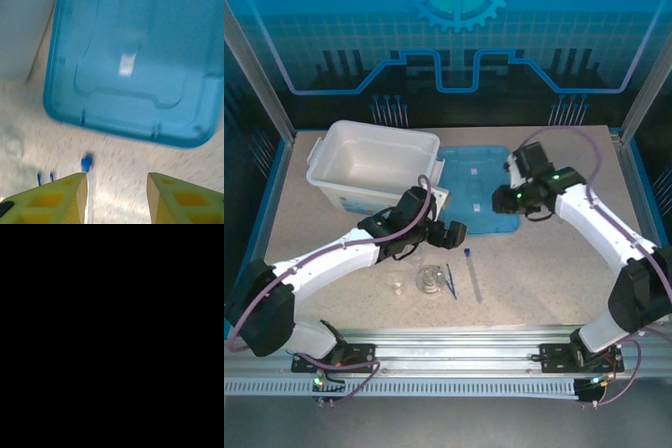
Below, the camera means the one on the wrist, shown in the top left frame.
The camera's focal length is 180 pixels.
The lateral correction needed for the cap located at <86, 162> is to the left.
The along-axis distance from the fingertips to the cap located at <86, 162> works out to 5.4 inches.
